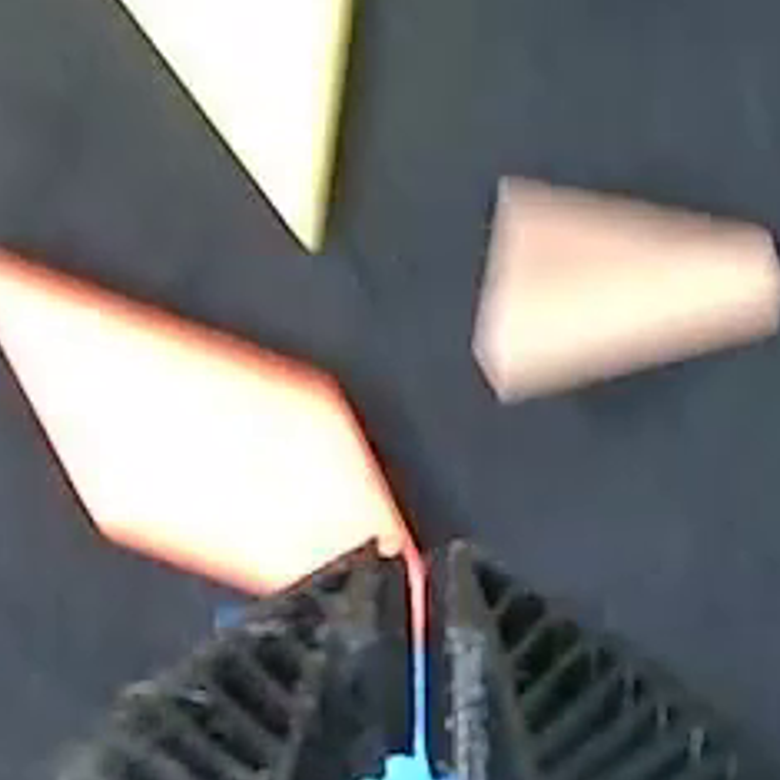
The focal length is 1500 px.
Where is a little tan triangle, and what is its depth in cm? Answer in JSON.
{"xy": [602, 283], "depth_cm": 19.3}
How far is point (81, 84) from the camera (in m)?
0.183
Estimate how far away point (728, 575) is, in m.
0.205
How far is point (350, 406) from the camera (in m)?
0.196
